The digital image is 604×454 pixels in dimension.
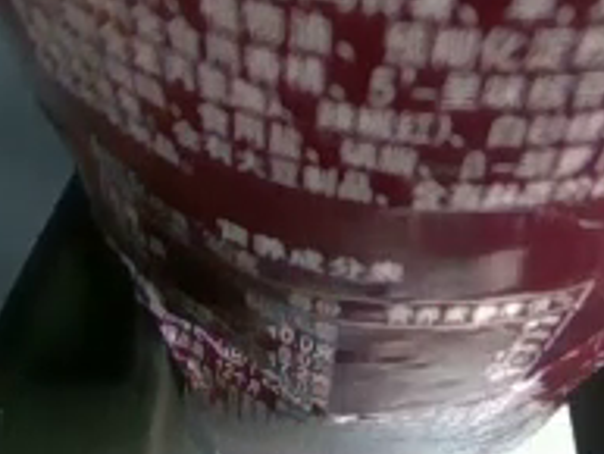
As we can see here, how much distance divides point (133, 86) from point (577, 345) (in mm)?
40

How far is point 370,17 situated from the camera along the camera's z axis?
42mm

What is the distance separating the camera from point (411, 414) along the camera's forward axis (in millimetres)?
82

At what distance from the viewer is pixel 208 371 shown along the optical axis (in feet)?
0.29

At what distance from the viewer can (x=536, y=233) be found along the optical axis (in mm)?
57

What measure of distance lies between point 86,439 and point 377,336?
0.03 metres

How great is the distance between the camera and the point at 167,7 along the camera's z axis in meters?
0.04

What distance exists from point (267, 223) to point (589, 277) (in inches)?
0.81

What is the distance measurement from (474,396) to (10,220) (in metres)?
0.22

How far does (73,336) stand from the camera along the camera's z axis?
8.8 cm

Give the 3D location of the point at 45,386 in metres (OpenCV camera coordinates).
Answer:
(-0.021, 0.013, 0.084)

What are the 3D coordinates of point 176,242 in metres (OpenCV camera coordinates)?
(-0.008, 0.001, 0.066)

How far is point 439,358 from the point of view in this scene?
7.1cm

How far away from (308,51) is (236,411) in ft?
0.18

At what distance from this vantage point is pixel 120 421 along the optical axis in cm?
8.2

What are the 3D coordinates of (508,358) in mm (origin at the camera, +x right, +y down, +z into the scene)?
(14, 9, 73)

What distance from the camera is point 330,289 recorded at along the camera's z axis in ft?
0.21
